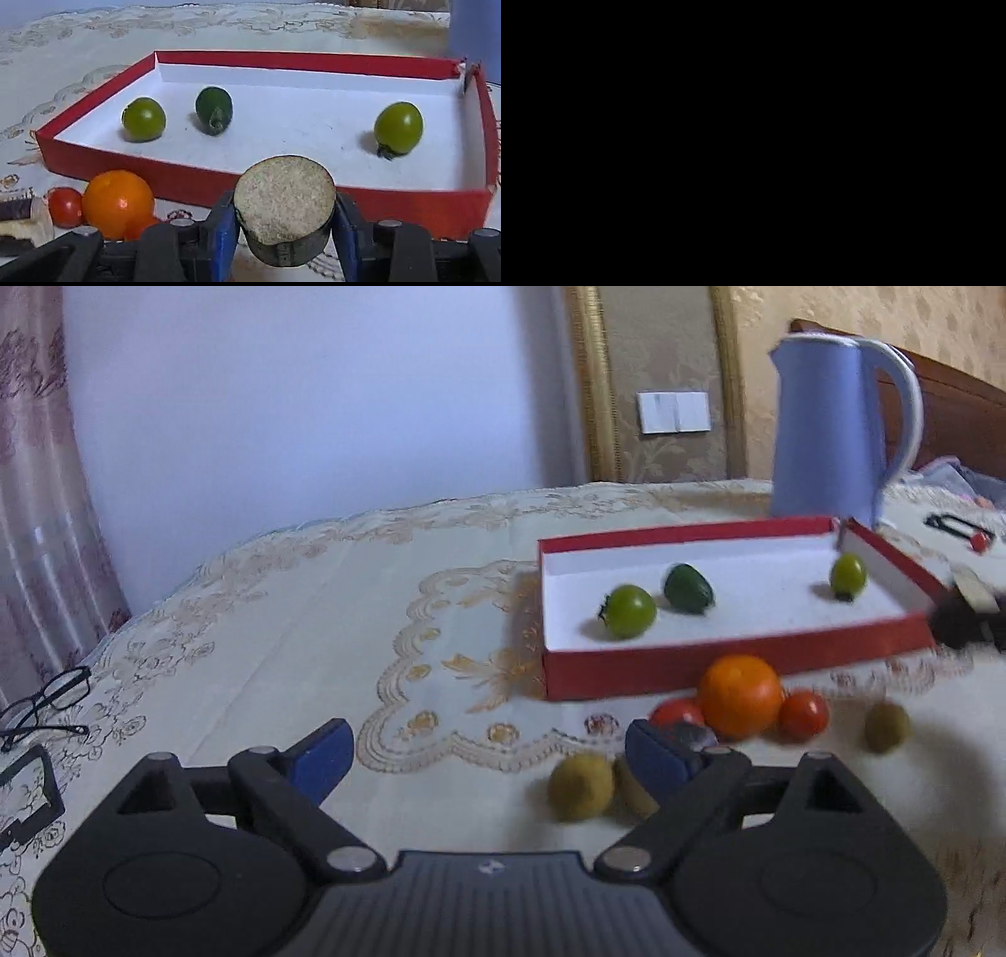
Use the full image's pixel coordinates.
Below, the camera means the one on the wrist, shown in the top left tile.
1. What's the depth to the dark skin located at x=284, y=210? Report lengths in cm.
12.5
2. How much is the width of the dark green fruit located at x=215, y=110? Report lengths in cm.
3.0
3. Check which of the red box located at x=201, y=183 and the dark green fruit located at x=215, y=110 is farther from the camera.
dark green fruit
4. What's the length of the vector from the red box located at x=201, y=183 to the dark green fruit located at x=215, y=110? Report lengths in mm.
94
